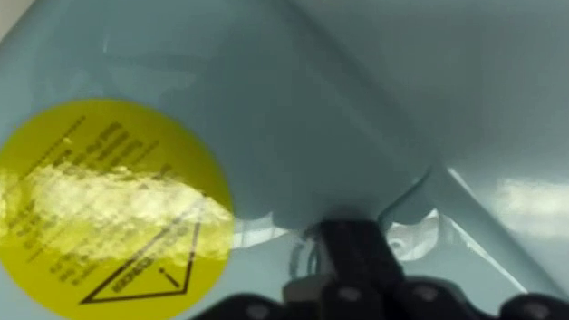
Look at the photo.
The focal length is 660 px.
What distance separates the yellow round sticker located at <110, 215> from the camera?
17.2 cm
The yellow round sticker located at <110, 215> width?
6.5 cm
